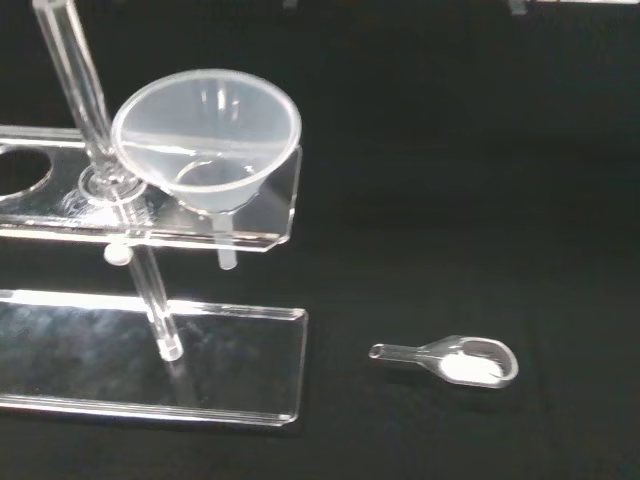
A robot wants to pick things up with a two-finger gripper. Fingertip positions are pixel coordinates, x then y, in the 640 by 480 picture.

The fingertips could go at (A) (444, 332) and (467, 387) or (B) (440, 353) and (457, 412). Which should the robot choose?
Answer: A

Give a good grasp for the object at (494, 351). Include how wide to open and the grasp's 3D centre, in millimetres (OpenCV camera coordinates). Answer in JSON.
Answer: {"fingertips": [[471, 331], [478, 390]], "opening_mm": 51, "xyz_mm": [114, 90, 462]}

